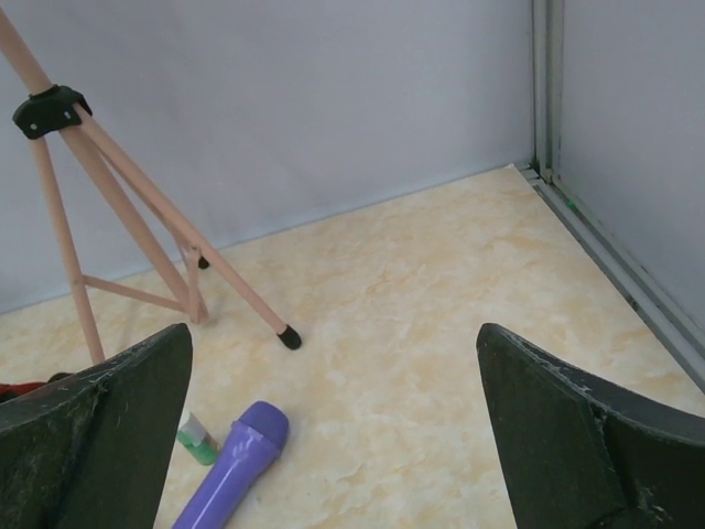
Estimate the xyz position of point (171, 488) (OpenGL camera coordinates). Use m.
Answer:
(-0.169, -0.208, -0.437)

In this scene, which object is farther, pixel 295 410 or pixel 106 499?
pixel 295 410

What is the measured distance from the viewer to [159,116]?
0.625m

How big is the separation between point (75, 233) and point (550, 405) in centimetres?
77.2

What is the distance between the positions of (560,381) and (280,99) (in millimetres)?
600

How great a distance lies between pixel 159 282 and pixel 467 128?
0.502 meters

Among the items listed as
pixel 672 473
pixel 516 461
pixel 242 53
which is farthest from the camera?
pixel 242 53

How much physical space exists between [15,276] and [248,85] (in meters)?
0.490

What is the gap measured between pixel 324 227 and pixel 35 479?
24.78 inches

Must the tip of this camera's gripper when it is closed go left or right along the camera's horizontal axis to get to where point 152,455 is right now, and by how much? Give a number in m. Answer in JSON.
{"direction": "left", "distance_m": 0.044}

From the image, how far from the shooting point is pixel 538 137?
677mm

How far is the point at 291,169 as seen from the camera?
2.260ft

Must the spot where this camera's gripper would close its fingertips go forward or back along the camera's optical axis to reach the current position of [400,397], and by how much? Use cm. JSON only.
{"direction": "forward", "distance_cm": 29.9}

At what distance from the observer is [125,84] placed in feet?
1.955

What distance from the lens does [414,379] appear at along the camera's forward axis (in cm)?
45.8

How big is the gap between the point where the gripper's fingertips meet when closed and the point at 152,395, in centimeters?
5.6

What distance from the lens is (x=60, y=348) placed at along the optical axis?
641 millimetres

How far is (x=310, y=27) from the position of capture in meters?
0.579

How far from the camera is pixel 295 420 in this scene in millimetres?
458

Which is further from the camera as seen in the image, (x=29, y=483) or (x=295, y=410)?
(x=295, y=410)

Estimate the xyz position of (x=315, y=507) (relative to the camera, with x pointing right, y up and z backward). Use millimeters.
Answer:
(-31, -200, -389)

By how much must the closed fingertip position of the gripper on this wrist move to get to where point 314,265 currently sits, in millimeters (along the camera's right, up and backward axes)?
(-45, 21, -486)

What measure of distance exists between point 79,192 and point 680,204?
0.731 meters

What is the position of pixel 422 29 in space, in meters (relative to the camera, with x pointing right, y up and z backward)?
(0.087, 0.293, -0.594)

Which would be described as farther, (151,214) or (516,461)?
(151,214)

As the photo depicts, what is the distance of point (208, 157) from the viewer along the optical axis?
66.7cm

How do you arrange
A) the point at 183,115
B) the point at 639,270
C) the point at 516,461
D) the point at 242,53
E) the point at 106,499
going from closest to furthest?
the point at 106,499, the point at 516,461, the point at 639,270, the point at 242,53, the point at 183,115
